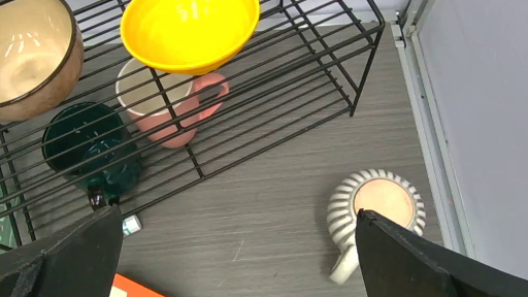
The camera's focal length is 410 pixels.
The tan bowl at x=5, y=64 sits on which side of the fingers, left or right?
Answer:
left
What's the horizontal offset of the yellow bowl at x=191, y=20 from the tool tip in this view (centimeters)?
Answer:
5.1 cm to the left
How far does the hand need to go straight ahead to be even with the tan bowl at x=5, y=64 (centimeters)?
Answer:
24.2 cm
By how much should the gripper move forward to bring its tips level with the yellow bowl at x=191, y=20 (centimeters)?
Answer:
28.8 cm
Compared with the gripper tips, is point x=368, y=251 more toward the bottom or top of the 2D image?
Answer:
bottom
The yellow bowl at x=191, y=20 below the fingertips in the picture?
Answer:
no
